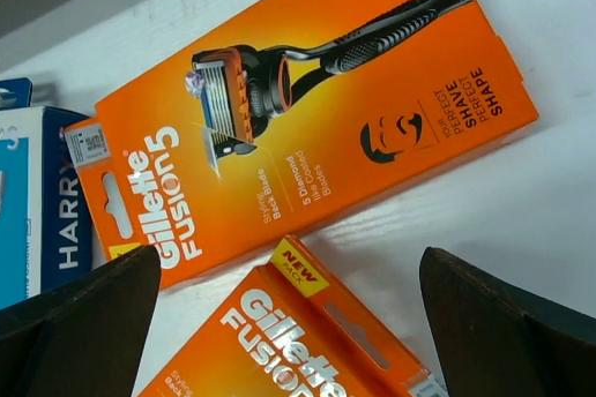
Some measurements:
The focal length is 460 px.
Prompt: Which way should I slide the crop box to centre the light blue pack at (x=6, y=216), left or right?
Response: left

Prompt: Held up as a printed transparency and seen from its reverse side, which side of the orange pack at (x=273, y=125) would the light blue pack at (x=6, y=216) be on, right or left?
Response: right

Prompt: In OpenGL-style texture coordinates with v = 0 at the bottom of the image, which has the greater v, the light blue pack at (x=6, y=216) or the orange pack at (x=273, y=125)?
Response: the orange pack

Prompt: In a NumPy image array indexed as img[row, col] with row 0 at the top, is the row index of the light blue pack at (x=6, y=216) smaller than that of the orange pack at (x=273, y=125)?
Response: no

